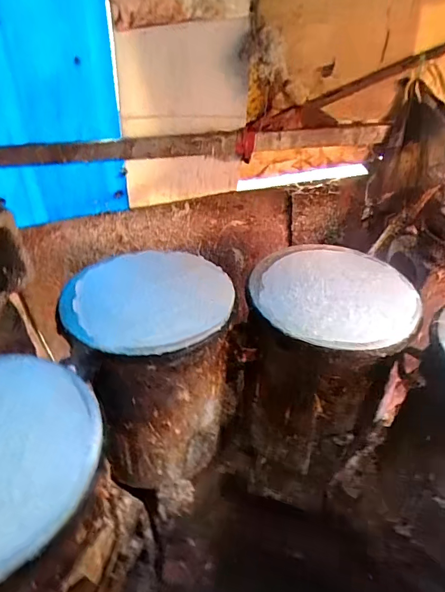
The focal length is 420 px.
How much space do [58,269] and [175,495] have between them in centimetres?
75.0

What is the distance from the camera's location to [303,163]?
4.391ft

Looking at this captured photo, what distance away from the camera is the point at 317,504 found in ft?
4.152

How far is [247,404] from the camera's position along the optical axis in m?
1.121

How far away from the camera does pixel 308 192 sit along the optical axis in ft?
4.479

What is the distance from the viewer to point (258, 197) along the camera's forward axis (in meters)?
1.343

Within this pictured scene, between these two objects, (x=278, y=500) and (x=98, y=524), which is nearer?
(x=98, y=524)

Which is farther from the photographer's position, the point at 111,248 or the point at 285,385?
the point at 111,248

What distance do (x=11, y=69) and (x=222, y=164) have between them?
0.567 m

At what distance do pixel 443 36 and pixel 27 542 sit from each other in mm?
1828

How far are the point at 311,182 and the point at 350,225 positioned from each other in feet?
0.736

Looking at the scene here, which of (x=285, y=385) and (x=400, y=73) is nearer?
(x=285, y=385)

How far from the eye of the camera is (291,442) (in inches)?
43.13

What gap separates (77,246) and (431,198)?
1.135m

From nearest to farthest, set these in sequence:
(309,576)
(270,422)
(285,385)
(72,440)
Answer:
(72,440) < (285,385) < (270,422) < (309,576)

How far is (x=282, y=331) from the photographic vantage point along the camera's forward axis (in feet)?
2.888

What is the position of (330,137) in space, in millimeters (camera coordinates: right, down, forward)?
(333, -489, 1284)

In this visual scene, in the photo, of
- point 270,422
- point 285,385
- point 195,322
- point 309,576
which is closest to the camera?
point 195,322

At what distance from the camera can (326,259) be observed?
3.575 feet

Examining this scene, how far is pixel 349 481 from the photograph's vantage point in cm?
113.9

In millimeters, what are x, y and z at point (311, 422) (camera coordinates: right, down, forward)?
(221, 317, 1042)

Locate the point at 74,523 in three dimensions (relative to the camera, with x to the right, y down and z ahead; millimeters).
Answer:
(-204, 316, 577)

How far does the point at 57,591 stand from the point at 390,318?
0.794 m
